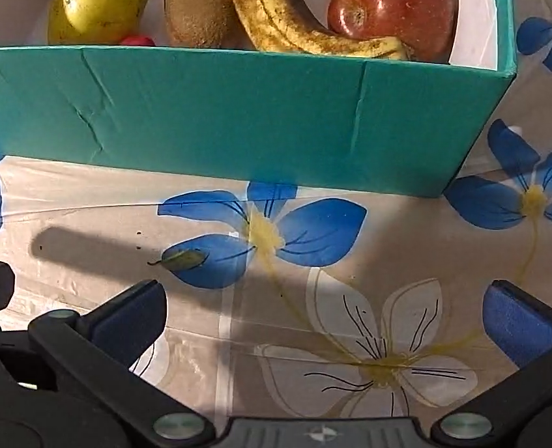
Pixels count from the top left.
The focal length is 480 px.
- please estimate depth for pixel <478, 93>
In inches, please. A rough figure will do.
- Roughly 6 in from the viewpoint.
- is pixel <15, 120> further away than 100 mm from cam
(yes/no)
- yes
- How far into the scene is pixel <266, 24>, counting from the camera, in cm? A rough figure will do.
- Approximately 24 cm.
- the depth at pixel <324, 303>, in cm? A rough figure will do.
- It's about 24 cm away.
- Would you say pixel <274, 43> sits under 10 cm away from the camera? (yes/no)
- no
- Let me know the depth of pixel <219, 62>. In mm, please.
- 160 mm, roughly.
